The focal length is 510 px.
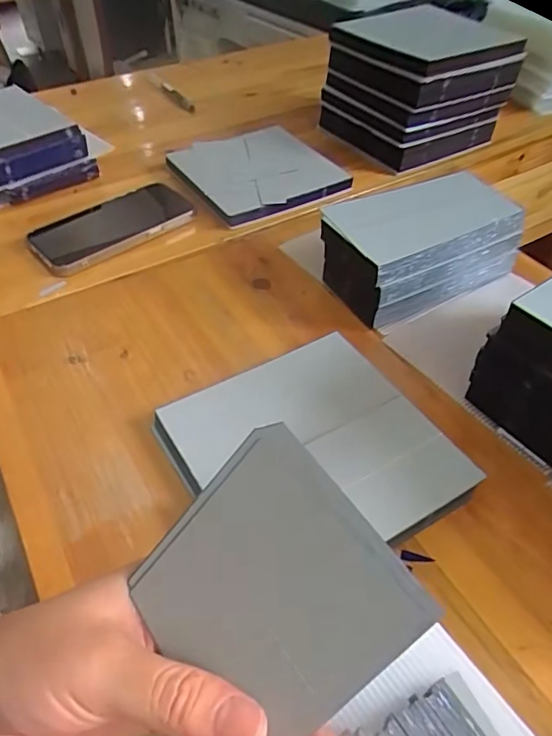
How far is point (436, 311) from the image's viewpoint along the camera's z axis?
0.45m

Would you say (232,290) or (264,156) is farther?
(264,156)

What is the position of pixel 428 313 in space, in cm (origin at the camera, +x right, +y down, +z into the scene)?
(13.0, -4.6, 44.3)

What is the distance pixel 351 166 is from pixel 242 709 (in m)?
0.59

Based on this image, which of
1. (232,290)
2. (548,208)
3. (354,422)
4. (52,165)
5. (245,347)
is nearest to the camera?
(354,422)

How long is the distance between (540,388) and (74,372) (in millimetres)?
330

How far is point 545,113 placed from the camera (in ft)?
2.41

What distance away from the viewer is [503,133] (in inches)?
26.92

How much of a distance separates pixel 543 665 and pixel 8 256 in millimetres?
533

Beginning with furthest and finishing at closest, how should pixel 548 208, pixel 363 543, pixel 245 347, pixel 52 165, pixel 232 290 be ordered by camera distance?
pixel 548 208, pixel 52 165, pixel 232 290, pixel 245 347, pixel 363 543

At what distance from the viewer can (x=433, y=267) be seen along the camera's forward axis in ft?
1.37

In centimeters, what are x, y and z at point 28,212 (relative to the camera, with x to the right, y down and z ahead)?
(-27.1, -16.9, 57.0)

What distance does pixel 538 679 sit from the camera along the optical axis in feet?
0.83

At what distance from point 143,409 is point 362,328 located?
189 mm

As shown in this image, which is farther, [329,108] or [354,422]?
[329,108]

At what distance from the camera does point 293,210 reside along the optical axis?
55.6 centimetres

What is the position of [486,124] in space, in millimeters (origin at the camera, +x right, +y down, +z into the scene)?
(251, -289, 638)

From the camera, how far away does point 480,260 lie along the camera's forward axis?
1.462ft

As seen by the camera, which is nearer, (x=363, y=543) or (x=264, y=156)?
(x=363, y=543)

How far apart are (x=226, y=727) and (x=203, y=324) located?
1.083 feet

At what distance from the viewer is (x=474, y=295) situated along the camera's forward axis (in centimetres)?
46.6

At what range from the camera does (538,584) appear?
0.939 ft

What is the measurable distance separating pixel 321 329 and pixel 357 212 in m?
0.12
